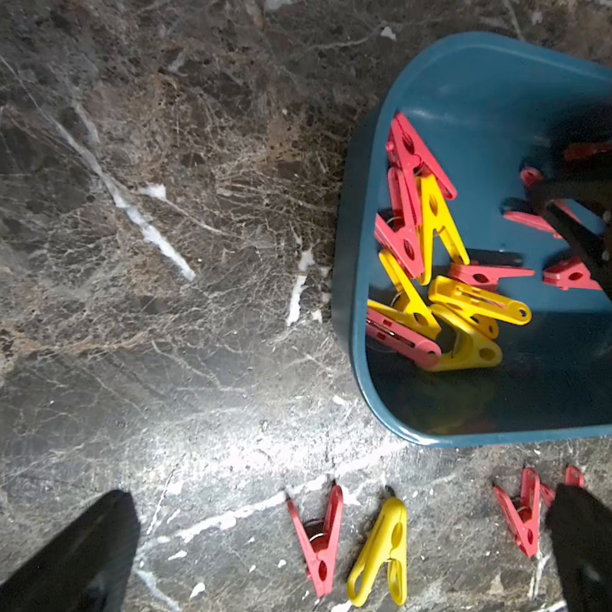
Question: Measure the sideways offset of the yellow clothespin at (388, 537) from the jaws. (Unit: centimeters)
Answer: Right 3 cm.

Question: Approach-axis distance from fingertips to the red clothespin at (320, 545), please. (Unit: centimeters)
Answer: 8 cm.

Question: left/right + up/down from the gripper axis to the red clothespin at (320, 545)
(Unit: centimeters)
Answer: Left 1 cm, down 15 cm.

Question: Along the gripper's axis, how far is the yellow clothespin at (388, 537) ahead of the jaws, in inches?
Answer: 4 in.

